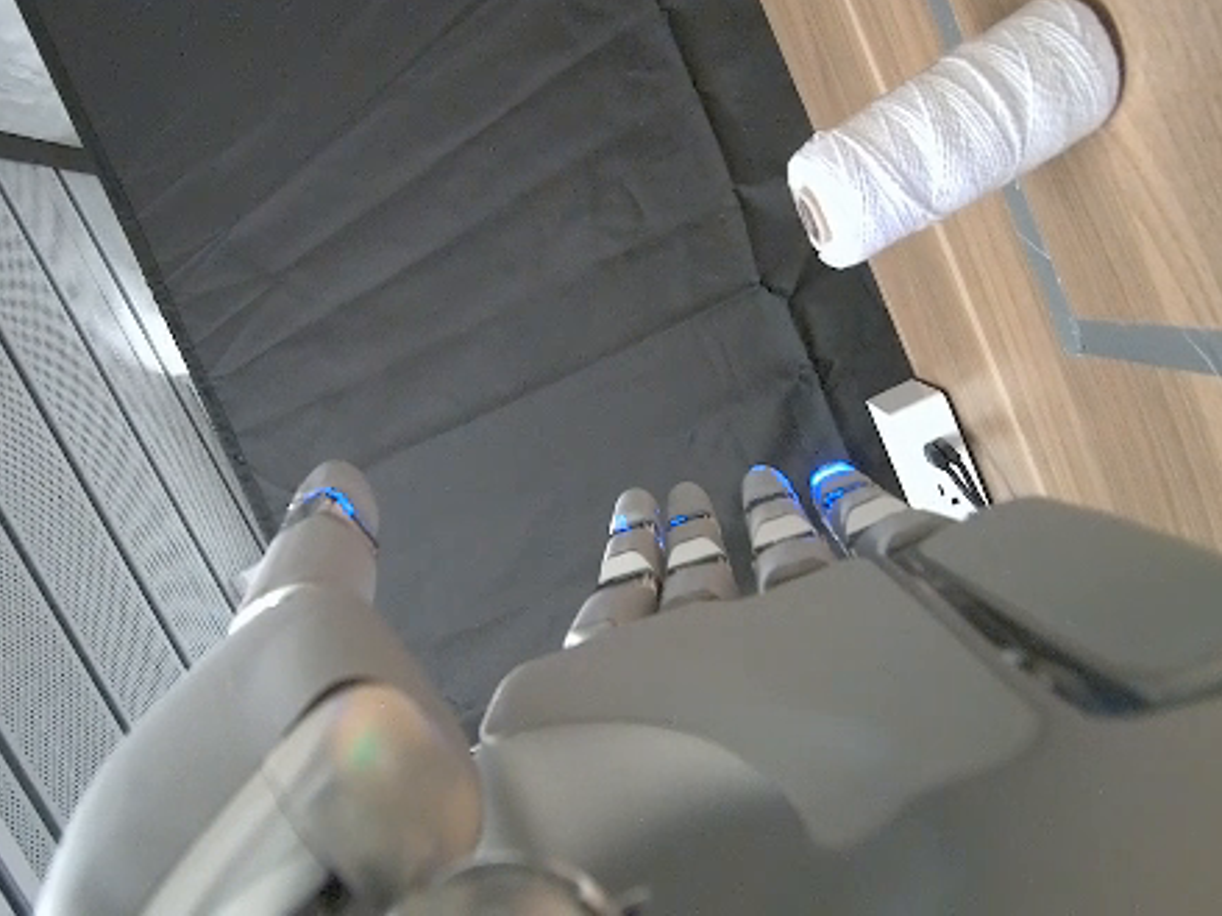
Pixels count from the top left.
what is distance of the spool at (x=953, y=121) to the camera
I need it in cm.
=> The spool at (x=953, y=121) sits about 22.2 centimeters away.
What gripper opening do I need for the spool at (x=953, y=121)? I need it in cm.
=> I'd say 4.8 centimeters.
